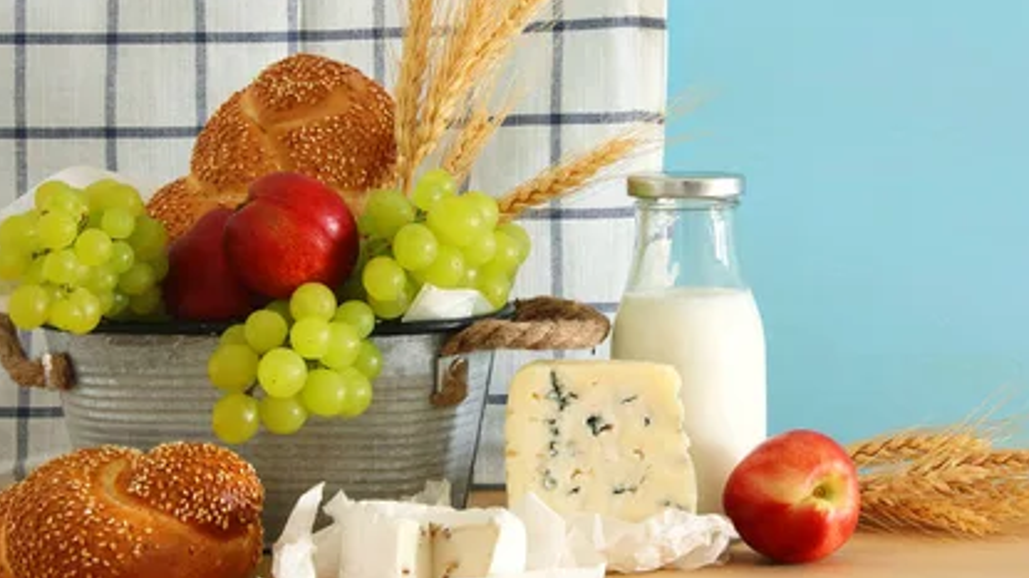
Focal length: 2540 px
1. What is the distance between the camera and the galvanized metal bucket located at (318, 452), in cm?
140.2 cm
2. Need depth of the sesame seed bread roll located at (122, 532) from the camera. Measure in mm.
1261 mm
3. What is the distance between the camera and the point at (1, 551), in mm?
1292 mm
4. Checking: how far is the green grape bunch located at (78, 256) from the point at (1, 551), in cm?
16.5 cm
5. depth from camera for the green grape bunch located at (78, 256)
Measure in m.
1.357 m
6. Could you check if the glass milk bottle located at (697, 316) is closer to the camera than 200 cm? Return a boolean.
true
